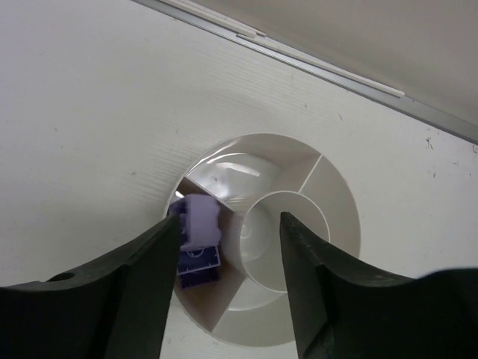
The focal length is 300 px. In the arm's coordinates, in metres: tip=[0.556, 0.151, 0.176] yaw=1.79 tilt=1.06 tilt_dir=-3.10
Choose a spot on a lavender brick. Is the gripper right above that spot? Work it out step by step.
Lavender brick: pixel (202, 221)
Spot straight below the gripper: (213, 221)
Offset right in the image ≈ -0.007 m
Offset up in the image ≈ 0.001 m
Image right, in the arm's axes = (cos(yaw), sin(yaw)) = (cos(1.79), sin(1.79)) = (-0.217, 0.976)
Image up, in the arm's axes = (-sin(yaw), cos(yaw)) = (-0.976, -0.217)
Move = offset right * image right + offset up * image up = -0.007 * (-0.217, 0.976) + 0.001 * (-0.976, -0.217) = (0.001, -0.007) m
Target = tip + move = (0.556, 0.151) + (0.001, -0.007) = (0.557, 0.144) m
Length of the move = sqrt(0.001^2 + (-0.007)^2) = 0.007 m
Lined up (within 0.02 m)? 0.007 < 0.02, so yes
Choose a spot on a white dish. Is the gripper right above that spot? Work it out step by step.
White dish: pixel (336, 202)
Spot straight below the gripper: (213, 221)
Offset right in the image ≈ 0.101 m
Offset up in the image ≈ 0.014 m
Image right, in the arm's axes = (cos(yaw), sin(yaw)) = (cos(1.79), sin(1.79)) = (-0.217, 0.976)
Image up, in the arm's axes = (-sin(yaw), cos(yaw)) = (-0.976, -0.217)
Move = offset right * image right + offset up * image up = 0.101 * (-0.217, 0.976) + 0.014 * (-0.976, -0.217) = (-0.036, 0.096) m
Target = tip + move = (0.556, 0.151) + (-0.036, 0.096) = (0.520, 0.247) m
Length of the move = sqrt((-0.036)^2 + 0.096^2) = 0.103 m
Lined up (within 0.02 m)? 0.103 >= 0.02, so no
